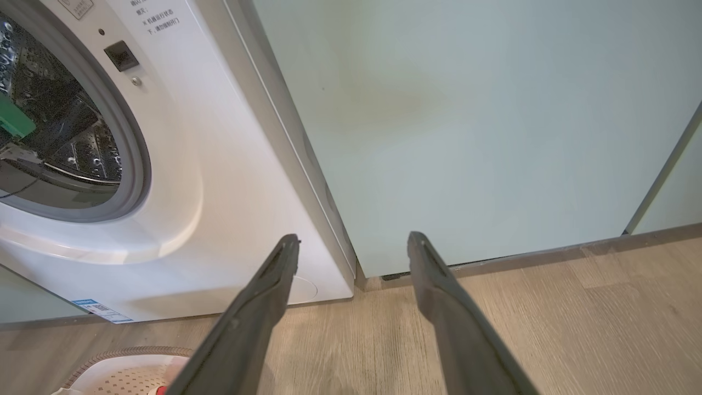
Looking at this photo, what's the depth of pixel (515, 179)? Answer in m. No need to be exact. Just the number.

0.32

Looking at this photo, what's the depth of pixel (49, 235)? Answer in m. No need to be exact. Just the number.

0.41

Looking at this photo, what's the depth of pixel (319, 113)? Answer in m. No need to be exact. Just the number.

0.25

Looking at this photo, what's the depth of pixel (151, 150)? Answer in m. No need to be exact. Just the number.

0.30

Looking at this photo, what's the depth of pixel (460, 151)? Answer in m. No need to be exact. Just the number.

0.29

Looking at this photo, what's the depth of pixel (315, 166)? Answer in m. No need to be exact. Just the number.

0.31

